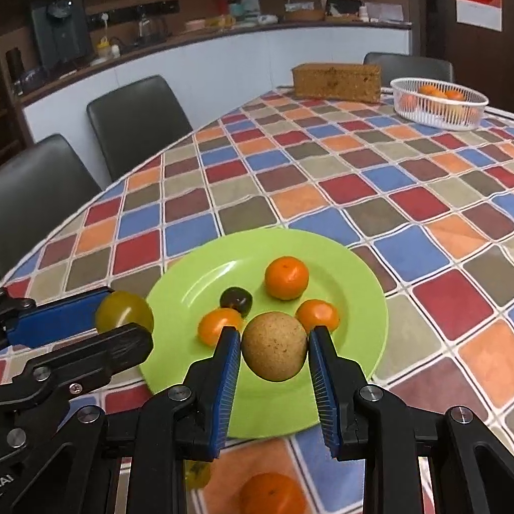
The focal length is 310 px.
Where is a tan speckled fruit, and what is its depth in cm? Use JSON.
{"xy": [273, 339], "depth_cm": 11.5}
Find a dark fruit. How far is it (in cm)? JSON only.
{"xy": [237, 298], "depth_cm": 26.3}
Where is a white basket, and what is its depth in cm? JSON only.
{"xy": [429, 110], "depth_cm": 61.9}
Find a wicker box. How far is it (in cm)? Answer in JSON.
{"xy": [340, 81], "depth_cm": 76.1}
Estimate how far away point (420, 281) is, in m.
0.286
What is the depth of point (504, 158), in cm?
48.0
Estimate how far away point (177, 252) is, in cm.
36.3
